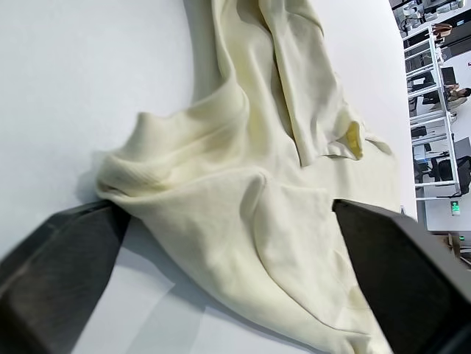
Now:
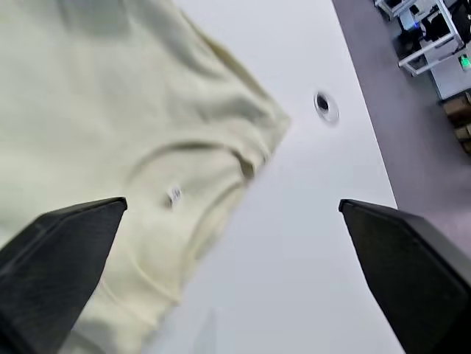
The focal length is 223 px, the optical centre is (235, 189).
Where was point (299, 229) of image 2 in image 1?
hidden
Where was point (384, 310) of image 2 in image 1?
on the gripper
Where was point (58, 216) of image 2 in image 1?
on the gripper
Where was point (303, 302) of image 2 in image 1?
out of view
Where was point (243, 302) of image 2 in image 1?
out of view
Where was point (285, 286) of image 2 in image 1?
out of view
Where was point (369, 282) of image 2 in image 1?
on the gripper
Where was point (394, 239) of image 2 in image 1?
on the gripper
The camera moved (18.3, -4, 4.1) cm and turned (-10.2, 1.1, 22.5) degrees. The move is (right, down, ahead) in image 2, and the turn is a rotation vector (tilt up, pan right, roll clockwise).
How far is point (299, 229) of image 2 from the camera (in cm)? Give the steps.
Match in image 1: hidden, so can't triangulate
Depth ≈ 24.3 cm
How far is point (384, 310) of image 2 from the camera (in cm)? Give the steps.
Match in image 1: it moves with the camera, so can't triangulate
Depth ≈ 7.2 cm
